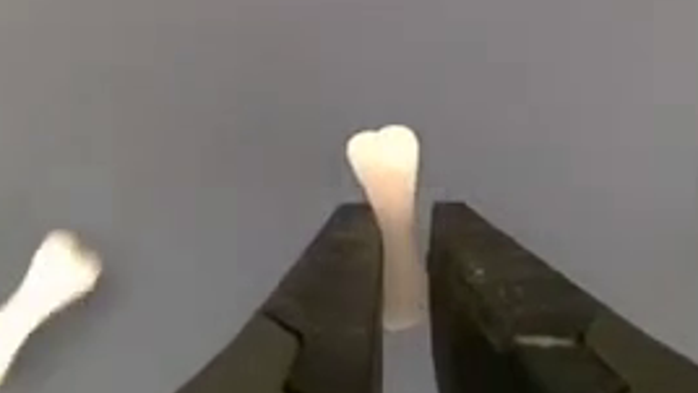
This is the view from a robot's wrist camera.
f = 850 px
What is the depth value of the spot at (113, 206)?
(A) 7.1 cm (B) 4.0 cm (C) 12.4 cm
C

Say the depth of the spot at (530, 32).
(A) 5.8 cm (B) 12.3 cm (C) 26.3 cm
B

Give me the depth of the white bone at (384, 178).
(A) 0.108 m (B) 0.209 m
A

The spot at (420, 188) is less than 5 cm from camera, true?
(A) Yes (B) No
B

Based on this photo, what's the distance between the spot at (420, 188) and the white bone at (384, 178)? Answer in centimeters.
1.8 cm

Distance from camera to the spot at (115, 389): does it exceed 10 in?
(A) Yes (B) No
B

